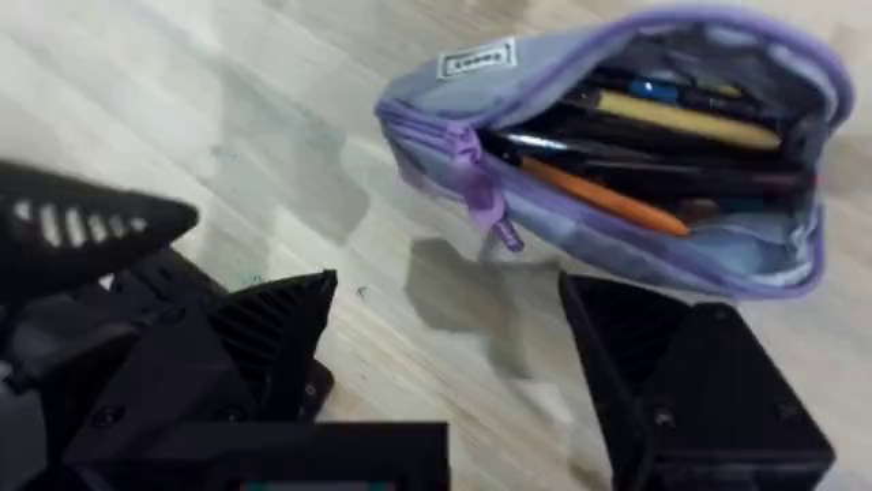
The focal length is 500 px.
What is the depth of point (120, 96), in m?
0.391
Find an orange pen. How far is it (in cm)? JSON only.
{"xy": [649, 217], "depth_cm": 22.9}
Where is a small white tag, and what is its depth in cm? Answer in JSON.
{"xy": [492, 55], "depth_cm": 24.7}
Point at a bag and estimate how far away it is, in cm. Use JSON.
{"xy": [750, 254], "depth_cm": 22.3}
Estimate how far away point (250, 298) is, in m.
0.159
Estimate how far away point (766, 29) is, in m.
0.167
